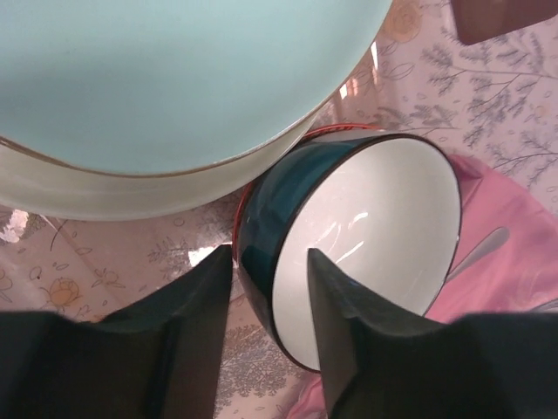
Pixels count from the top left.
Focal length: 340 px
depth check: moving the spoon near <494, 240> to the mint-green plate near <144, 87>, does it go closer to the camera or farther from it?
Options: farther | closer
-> closer
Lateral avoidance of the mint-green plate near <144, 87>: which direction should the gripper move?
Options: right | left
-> right
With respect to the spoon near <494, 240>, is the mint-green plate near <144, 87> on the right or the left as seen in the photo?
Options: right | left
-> left
